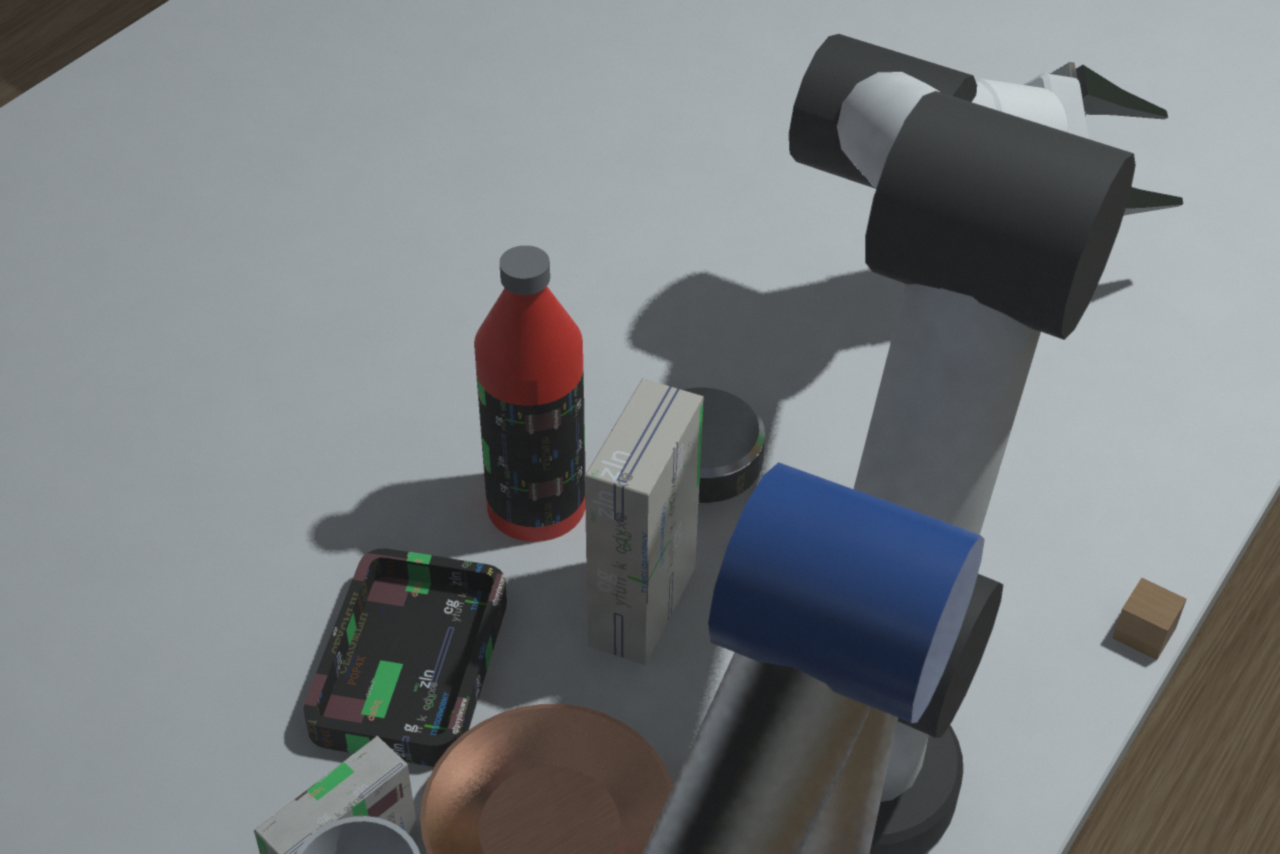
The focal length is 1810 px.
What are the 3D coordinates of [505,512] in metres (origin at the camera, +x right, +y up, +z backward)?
(-0.089, -0.056, -1.194)

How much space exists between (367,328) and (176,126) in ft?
1.015

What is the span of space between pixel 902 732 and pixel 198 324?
0.647 meters

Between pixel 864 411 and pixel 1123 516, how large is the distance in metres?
0.194

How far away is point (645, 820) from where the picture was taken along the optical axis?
1045 millimetres

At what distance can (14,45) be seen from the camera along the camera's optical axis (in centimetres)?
310.1

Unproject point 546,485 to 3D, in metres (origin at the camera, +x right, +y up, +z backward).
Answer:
(-0.060, -0.038, -1.168)

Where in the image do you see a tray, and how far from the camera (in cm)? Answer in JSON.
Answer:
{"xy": [407, 655], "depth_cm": 113.7}

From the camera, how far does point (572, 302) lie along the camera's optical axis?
1.372 metres

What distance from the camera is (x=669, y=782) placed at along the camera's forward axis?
3.451ft

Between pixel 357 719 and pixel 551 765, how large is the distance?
0.407 ft

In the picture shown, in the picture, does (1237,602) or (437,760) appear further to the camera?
(1237,602)

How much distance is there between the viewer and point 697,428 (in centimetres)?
108.5

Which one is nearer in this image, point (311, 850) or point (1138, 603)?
point (311, 850)

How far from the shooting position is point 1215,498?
123.9 centimetres

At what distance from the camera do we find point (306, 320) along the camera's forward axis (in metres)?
1.355

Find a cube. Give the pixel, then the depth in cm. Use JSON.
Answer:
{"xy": [1149, 618], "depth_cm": 112.8}

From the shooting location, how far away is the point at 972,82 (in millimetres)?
1186

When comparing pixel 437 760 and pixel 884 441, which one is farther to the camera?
pixel 437 760
